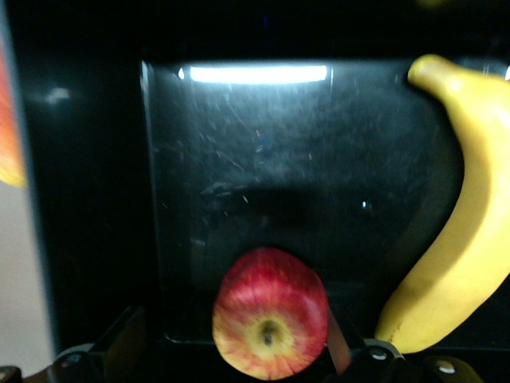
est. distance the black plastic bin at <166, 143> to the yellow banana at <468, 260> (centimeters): 20.2
